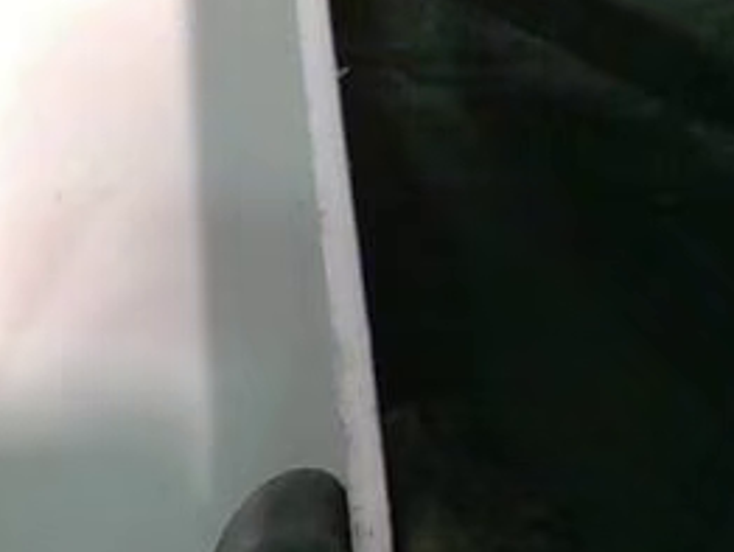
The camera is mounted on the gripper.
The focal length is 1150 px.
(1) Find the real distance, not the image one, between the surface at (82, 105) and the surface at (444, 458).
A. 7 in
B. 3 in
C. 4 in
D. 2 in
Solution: C. 4 in
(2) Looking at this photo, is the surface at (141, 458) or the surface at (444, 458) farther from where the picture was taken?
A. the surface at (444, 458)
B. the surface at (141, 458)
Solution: B. the surface at (141, 458)
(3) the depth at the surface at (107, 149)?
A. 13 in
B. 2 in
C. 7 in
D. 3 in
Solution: C. 7 in
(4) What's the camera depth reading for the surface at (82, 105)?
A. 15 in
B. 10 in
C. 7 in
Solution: C. 7 in
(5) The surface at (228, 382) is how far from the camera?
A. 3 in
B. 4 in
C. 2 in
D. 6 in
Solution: D. 6 in
